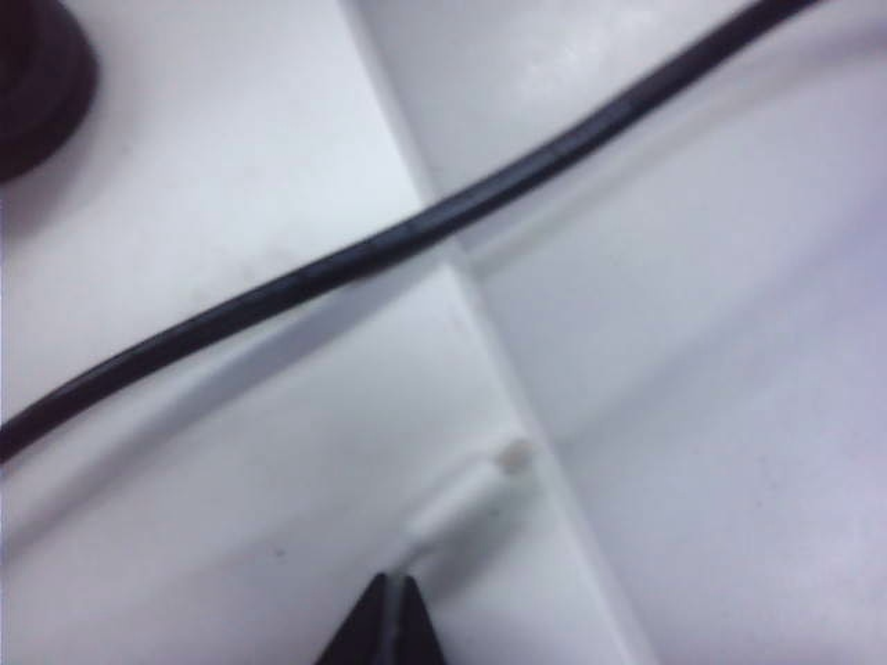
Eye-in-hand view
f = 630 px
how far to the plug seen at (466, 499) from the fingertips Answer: 0.8 inches
